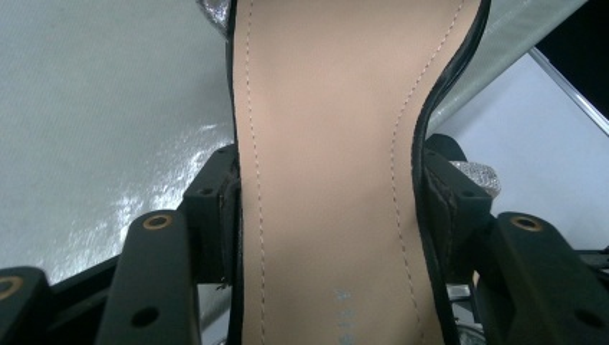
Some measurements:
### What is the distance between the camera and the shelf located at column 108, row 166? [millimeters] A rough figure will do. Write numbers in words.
Two hundred ninety-seven millimetres

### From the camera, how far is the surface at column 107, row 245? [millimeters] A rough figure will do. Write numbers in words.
Two hundred eighty millimetres

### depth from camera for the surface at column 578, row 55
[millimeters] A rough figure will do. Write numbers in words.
Four hundred sixty-seven millimetres

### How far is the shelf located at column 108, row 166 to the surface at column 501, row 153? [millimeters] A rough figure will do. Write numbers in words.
Four hundred fifty-four millimetres

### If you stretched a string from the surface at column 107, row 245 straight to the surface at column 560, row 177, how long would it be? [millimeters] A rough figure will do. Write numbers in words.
Five hundred thirty-five millimetres

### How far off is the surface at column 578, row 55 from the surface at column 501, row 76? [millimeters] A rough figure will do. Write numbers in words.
One hundred fifty millimetres

